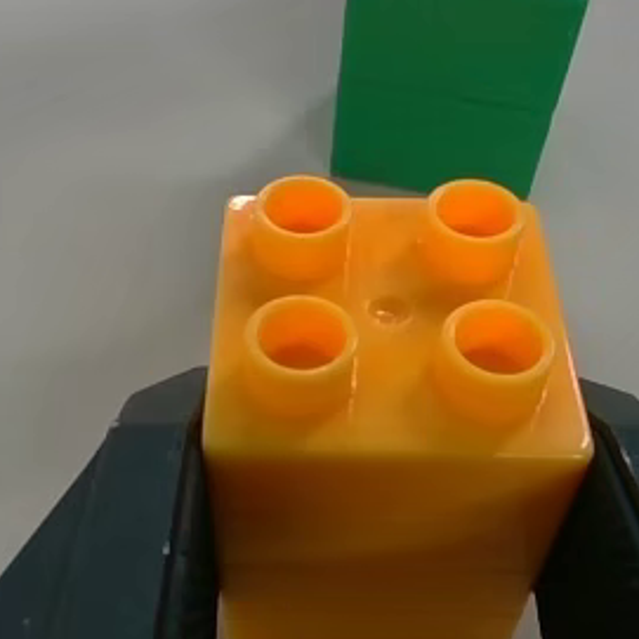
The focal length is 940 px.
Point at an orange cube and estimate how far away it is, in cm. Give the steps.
Position in the image: (402, 444)
Endpoints: (206, 411), (583, 418)
Span in the image = √((583 − 206)² + (418 − 411)²) = 377 px
Actual span ≈ 3.1 cm
Depth = focal length × actual span / span in the image = 940 × 3.1 / 377 = 7.7 cm
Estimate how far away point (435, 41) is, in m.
0.128
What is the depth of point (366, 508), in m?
0.079
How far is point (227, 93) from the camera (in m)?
0.158
